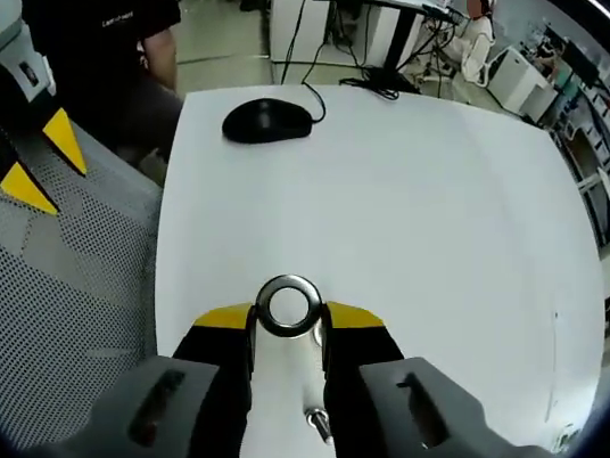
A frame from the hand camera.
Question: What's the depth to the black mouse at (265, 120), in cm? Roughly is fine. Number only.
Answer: 28

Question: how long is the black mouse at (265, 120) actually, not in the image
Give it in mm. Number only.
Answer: 109

